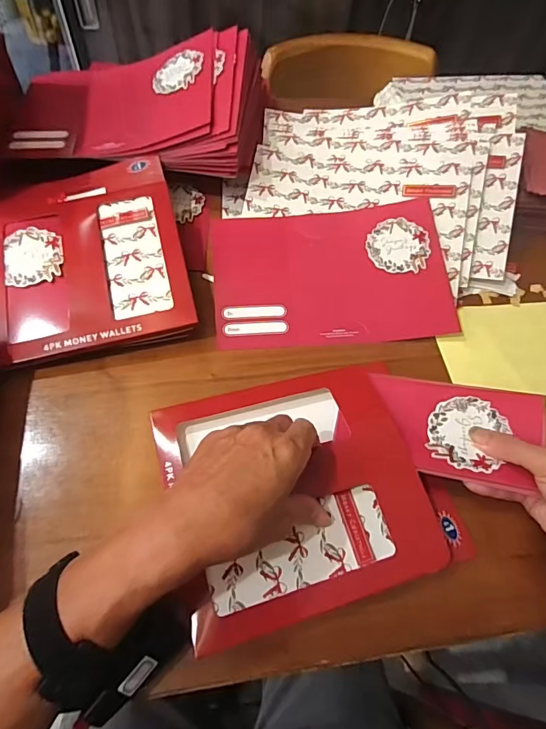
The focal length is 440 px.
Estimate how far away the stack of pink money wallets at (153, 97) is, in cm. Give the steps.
Opposite edges: (28, 85), (264, 108)
Real size ~ 28.6 cm
Size in pixels = sqrt((264 - 28)**2 + (108 - 85)**2) = 237 px
Depth = focal length * real size / size in pixels = 440 * 28.6 / 237 = 53.1 cm
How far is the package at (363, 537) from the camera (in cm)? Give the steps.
Opposite edges: (191, 618), (471, 549)
Real size ~ 24.5 cm
Size in pixels = sqrt((471 - 191)**2 + (618 - 549)**2) = 288 px
Depth = focal length * real size / size in pixels = 440 * 24.5 / 288 = 37.4 cm
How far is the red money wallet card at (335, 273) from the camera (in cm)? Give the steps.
Opposite edges: (212, 291), (446, 267)
Real size ~ 26.0 cm
Size in pixels = sqrt((446 - 212)**2 + (291 - 267)**2) = 235 px
Depth = focal length * real size / size in pixels = 440 * 26.0 / 235 = 48.7 cm
